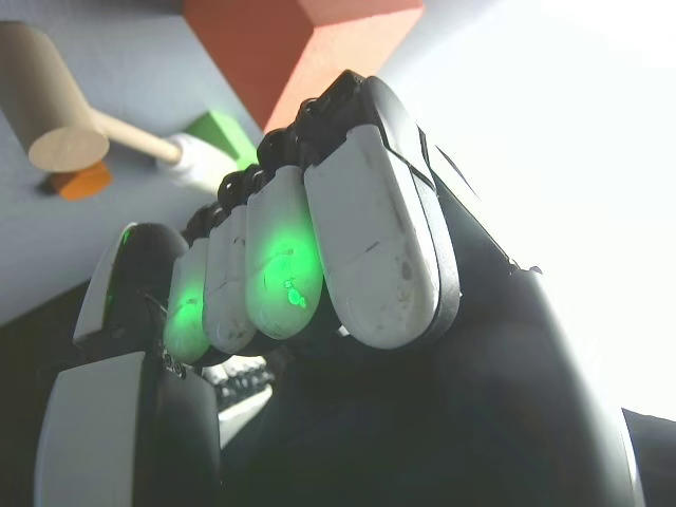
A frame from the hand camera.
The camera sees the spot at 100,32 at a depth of 9 inches.
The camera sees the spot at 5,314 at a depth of 21 inches.
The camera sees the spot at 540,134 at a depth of 24 inches.
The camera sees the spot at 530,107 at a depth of 23 inches.
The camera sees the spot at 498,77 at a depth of 23 inches.
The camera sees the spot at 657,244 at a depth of 24 inches.
